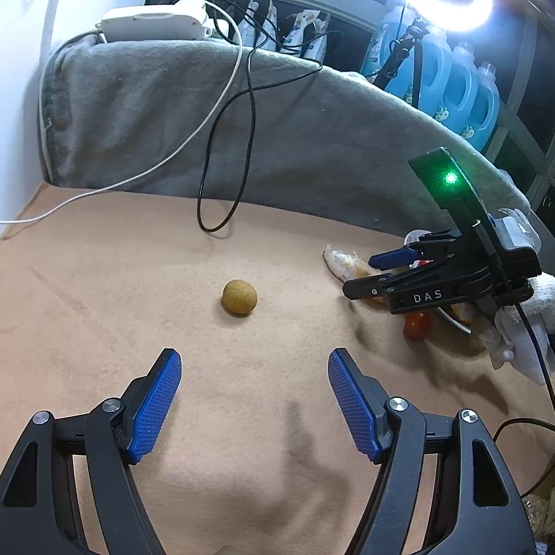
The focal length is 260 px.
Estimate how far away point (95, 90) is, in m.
0.181
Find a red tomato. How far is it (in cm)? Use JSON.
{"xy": [417, 328], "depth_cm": 21.4}
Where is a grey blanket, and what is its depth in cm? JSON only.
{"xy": [334, 147], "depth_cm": 26.0}
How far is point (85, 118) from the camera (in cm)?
20.1
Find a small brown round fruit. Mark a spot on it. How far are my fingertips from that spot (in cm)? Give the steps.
Where the fingertips would meet: pixel (255, 352), depth ≈ 13.1 cm
Small brown round fruit: pixel (239, 297), depth ≈ 19.3 cm
Forward = object depth - fingertip depth = 19.3 - 13.1 = 6.2 cm
Right of the fingertips ≈ -1.1 cm
Down from the fingertips ≈ -2.4 cm
Total distance = √(forward² + right² + down²) = √(6.2² + (-1.1)² + (-2.4)²) = 6.7 cm
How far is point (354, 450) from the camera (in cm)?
14.2
